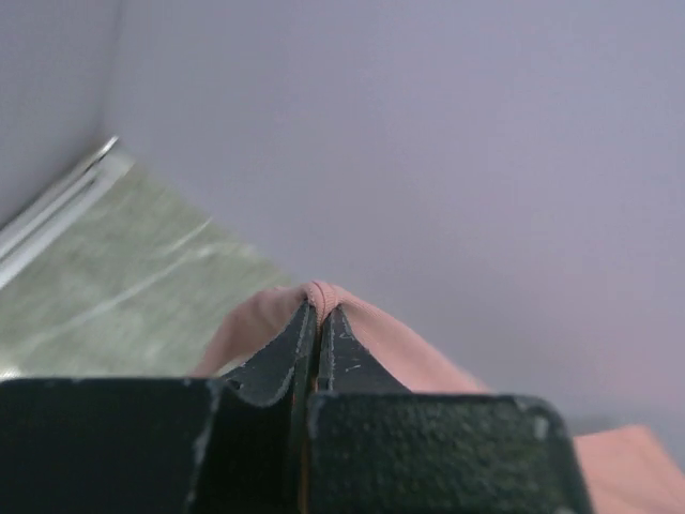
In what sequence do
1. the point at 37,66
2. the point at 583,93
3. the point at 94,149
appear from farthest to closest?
1. the point at 94,149
2. the point at 37,66
3. the point at 583,93

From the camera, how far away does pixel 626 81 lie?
10.63 inches

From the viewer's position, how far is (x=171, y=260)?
1.695ft

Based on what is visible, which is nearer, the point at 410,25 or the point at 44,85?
the point at 410,25

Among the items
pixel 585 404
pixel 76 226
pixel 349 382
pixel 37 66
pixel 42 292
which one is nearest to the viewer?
pixel 349 382

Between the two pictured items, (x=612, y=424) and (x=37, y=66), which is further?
(x=612, y=424)

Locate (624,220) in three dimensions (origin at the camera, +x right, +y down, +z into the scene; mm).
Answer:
(234, -33, 341)

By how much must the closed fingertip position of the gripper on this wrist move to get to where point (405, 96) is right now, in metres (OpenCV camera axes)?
(0.058, -0.149, 0.187)

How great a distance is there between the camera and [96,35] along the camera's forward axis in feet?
1.204

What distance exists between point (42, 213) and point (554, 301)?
1.872ft

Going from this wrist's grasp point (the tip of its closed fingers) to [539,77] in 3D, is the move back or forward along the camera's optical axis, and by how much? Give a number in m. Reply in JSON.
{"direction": "forward", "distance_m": 0.138}

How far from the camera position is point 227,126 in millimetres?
434

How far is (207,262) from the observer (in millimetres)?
540

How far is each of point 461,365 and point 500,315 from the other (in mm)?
147

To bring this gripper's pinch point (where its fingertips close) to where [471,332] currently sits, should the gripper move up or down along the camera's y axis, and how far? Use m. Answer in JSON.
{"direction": "down", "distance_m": 0.076}

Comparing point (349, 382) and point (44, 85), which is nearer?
point (349, 382)

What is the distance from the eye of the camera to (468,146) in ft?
1.140

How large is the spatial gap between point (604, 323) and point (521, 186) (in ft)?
0.645

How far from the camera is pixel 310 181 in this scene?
449 mm

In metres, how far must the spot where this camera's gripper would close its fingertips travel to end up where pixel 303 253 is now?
0.403

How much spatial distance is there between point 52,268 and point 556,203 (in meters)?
0.504

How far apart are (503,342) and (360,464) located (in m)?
0.545

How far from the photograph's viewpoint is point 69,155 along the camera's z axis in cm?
47.6

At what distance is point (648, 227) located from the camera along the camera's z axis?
0.338 meters

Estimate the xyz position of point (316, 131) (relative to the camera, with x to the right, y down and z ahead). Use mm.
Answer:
(-23, -121, 396)

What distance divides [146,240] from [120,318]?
3.94 inches

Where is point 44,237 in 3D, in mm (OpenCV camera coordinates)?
(-325, -25, 455)
